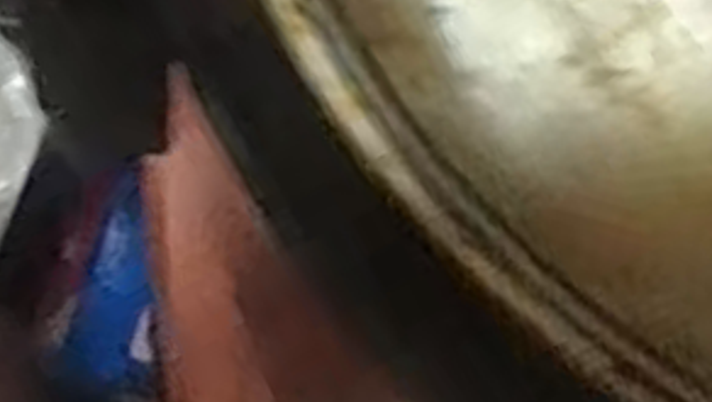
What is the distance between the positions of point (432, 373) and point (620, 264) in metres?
0.145

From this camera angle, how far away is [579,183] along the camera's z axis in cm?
32.1

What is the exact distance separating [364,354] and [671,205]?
15.5cm

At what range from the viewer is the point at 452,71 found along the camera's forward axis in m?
0.331

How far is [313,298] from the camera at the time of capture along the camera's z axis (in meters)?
0.456

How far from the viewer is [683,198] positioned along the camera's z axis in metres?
0.324

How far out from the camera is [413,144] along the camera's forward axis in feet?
0.921

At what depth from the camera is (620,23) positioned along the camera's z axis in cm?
34.1

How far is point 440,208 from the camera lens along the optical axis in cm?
27.2

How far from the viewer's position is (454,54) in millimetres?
329

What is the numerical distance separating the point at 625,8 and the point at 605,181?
42 millimetres

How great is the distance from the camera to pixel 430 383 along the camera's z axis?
46.1 centimetres

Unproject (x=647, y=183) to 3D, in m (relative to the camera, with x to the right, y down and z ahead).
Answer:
(0.057, -0.003, 0.321)

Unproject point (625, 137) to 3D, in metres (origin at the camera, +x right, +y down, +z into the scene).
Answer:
(0.052, -0.012, 0.320)

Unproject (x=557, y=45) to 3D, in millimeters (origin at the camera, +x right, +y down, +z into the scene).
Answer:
(40, -31, 326)
